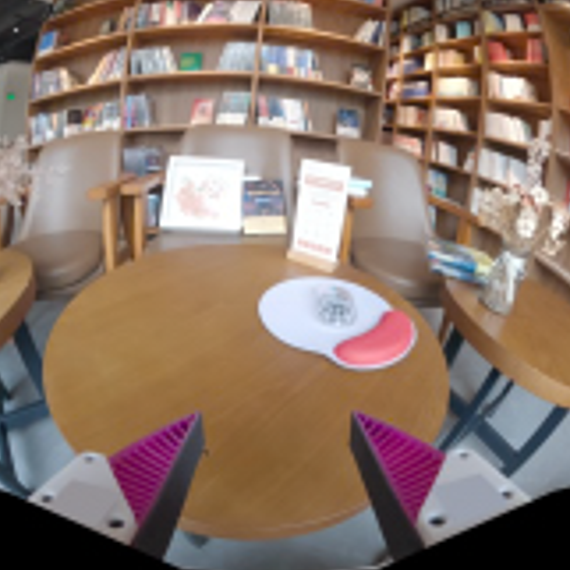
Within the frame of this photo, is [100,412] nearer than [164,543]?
No

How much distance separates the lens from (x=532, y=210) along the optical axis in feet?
1.38

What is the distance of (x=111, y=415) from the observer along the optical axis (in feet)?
0.88

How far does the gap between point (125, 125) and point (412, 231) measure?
75.18 inches

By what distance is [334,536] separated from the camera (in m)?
0.54

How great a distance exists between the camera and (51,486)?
0.06m

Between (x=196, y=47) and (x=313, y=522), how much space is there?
2591mm

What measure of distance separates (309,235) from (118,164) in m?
0.92

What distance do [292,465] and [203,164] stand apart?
1097 millimetres

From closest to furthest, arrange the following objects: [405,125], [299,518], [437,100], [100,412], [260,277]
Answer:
[299,518]
[100,412]
[260,277]
[437,100]
[405,125]

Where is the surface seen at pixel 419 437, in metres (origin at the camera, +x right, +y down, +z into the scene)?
(0.152, 0.168, 0.293)

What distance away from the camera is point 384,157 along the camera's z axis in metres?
1.27

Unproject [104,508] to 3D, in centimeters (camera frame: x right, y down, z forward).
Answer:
(-5.3, 6.5, 6.0)

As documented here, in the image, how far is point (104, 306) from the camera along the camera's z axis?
0.44 m

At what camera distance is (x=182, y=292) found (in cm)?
51.2

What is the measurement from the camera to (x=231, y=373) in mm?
358

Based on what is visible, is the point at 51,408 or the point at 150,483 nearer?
the point at 150,483

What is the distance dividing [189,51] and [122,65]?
536mm

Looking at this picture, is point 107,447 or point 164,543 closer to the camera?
point 164,543

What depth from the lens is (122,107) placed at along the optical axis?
5.269 feet

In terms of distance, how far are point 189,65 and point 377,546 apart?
2685 millimetres

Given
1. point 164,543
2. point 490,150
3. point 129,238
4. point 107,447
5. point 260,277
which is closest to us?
point 164,543

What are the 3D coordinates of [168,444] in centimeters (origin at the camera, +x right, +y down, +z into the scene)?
(-4.9, 6.7, 11.2)
